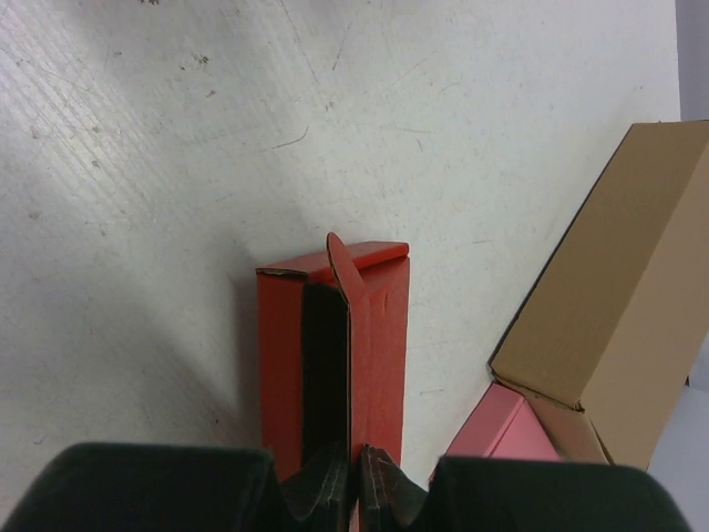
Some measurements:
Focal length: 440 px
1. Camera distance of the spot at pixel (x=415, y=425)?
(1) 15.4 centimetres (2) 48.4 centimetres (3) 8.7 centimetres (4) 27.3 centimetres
4
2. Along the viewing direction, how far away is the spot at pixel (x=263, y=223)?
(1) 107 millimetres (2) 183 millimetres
2
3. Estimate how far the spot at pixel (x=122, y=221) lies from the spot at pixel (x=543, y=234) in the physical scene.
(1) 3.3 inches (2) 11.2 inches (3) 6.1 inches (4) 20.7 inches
2
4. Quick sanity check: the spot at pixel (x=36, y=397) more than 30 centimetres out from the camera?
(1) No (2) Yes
1
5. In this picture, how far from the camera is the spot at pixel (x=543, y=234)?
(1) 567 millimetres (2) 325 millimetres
2
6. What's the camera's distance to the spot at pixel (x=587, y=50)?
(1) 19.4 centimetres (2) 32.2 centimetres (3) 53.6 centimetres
2
